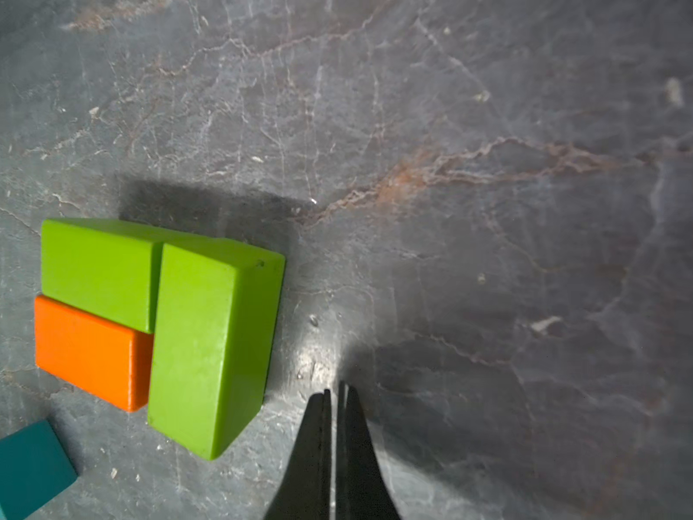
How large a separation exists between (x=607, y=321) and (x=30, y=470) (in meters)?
0.268

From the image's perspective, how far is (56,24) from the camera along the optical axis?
5.40 inches

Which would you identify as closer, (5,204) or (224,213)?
(224,213)

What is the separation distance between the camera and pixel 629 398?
0.086 meters

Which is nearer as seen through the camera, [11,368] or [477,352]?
[477,352]

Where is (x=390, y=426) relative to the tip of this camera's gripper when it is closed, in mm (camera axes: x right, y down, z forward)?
(17, 6, 11)

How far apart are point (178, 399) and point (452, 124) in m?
0.121

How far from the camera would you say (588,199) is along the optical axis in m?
0.084

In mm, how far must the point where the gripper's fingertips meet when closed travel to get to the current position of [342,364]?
18

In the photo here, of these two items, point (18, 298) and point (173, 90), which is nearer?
point (173, 90)

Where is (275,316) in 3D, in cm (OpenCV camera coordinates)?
(-2.8, 2.0, 11.2)

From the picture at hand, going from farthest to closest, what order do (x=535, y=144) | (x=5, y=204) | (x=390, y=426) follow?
(x=5, y=204) > (x=390, y=426) > (x=535, y=144)

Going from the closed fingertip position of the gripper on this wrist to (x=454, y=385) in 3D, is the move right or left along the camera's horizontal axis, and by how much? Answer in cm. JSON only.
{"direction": "right", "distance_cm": 3.7}

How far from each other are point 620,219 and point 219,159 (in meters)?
0.133

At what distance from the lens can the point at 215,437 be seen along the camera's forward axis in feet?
0.302

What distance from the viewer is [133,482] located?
0.493 ft

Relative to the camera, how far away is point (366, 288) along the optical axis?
104 mm

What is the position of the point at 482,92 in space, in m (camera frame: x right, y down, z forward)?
(0.040, -0.046, 0.089)

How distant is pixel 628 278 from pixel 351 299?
77 mm

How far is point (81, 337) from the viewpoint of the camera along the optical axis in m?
0.106

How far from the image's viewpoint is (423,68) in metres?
0.092

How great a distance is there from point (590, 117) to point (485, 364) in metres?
0.071

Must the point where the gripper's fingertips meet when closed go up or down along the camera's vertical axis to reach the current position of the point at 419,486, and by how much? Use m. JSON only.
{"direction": "down", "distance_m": 0.025}

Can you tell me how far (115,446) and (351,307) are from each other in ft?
0.516

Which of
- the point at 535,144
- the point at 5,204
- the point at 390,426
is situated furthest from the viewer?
the point at 5,204

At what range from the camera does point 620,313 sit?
0.085 meters

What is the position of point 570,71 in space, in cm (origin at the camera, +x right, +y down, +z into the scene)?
(6.0, -4.8, 8.2)
